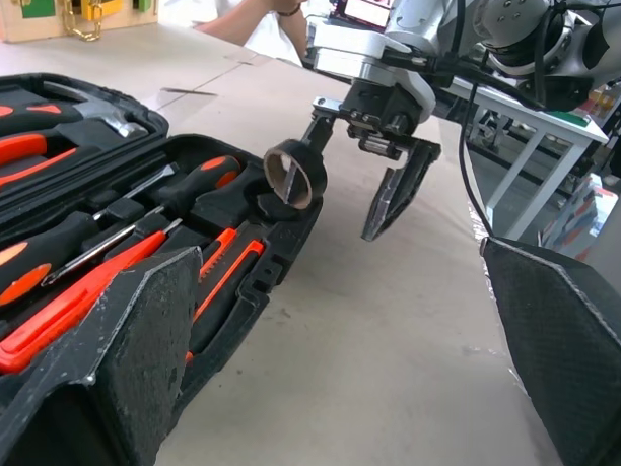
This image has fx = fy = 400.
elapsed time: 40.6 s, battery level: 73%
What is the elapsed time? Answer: 40.6 s
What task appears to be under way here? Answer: A robot arm seems to be moving a brown ring, like a roll of tape, at the edge of an open tool case.
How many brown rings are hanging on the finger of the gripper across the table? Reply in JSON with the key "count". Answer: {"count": 1}
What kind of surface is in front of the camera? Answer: It is a flat, light greyish-beige tabletop with some marks on it.
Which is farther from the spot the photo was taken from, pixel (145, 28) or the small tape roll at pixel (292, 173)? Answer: Pixel (145, 28).
